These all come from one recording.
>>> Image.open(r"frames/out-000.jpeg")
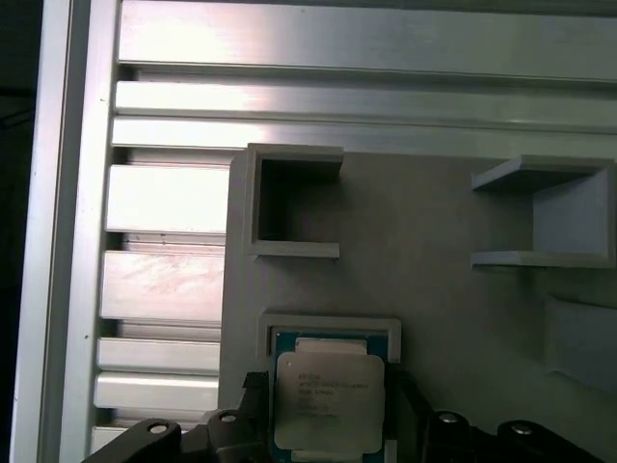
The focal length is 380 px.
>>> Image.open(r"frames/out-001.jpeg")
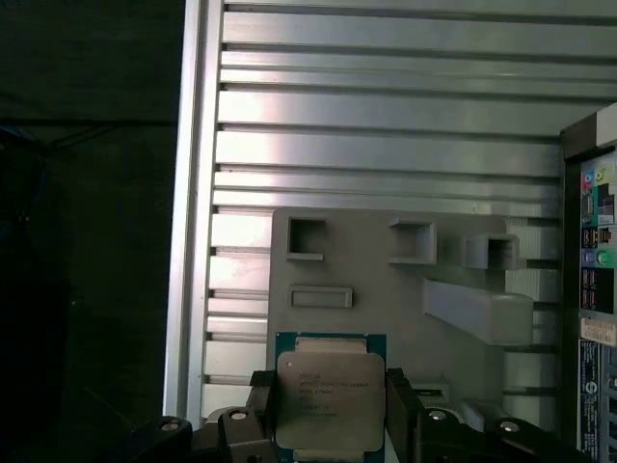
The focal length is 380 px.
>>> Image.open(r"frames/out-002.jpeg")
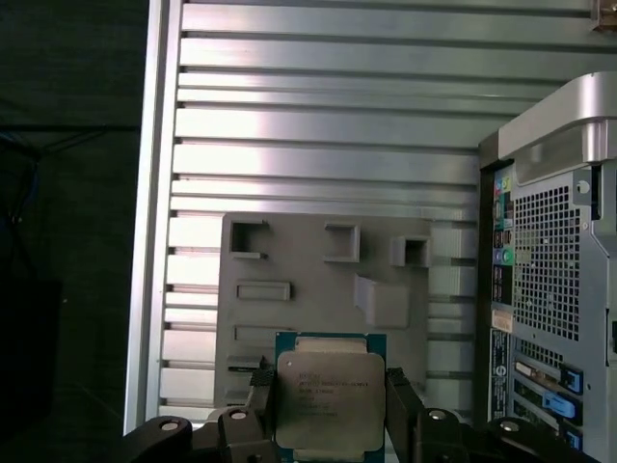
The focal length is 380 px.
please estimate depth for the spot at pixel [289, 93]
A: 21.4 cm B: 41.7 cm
B
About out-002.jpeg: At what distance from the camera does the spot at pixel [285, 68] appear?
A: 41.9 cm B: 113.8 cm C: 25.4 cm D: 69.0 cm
A
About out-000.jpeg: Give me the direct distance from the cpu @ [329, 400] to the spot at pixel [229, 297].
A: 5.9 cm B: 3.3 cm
A
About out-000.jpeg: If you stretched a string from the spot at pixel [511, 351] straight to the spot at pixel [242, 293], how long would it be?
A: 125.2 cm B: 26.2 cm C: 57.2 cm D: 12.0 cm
D
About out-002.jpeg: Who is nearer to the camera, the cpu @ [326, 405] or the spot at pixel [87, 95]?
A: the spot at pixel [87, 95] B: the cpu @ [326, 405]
B
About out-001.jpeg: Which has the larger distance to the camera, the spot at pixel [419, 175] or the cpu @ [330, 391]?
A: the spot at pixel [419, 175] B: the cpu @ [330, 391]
A
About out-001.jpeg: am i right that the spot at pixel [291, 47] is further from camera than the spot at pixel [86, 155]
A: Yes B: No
B
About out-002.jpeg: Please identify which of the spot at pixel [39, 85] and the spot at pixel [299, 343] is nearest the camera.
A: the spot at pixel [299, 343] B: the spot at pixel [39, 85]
A
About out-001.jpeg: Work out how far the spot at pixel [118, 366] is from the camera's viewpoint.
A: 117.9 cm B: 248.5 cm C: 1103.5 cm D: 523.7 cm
A
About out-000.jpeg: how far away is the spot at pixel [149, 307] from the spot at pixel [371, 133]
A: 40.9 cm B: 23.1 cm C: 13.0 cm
C
